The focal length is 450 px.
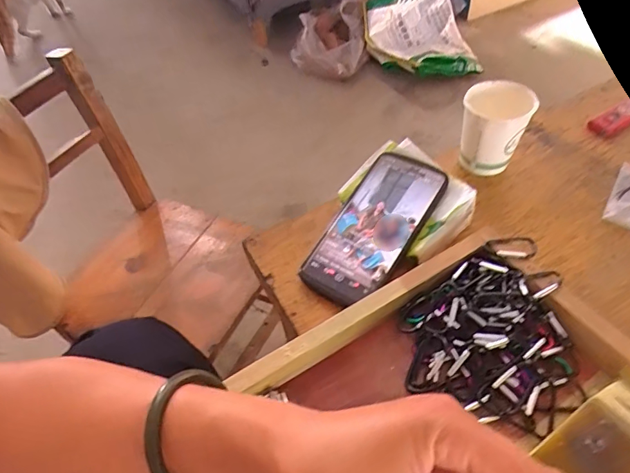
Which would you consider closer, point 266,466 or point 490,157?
point 266,466

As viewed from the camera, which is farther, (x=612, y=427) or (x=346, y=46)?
(x=346, y=46)

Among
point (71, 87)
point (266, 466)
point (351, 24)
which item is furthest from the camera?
point (351, 24)

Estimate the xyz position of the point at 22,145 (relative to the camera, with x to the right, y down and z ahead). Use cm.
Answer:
(-38.2, -11.8, 58.8)

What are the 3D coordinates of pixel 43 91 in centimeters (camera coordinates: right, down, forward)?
(-38.9, -20.7, 64.5)

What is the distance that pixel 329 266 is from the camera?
0.419m

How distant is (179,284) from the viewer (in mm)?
685

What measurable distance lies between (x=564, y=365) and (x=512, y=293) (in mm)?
63

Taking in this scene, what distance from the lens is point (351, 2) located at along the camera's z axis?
187.1 centimetres

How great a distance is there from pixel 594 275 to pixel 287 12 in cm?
183.7

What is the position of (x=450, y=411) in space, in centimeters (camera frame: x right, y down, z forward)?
(5.8, 7.5, 19.3)

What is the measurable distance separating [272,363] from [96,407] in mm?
119

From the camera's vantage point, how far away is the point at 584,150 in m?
0.540

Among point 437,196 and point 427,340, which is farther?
point 437,196

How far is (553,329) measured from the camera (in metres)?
0.348

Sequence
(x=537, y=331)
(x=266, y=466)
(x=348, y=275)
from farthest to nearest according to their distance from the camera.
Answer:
(x=348, y=275) → (x=537, y=331) → (x=266, y=466)

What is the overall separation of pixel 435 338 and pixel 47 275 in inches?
20.70

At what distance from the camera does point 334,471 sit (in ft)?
0.640

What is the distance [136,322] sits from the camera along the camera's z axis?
15.57 inches

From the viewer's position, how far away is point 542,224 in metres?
0.464

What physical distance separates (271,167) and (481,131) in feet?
3.393

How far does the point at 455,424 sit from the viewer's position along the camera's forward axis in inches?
7.46

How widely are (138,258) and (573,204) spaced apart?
617 mm
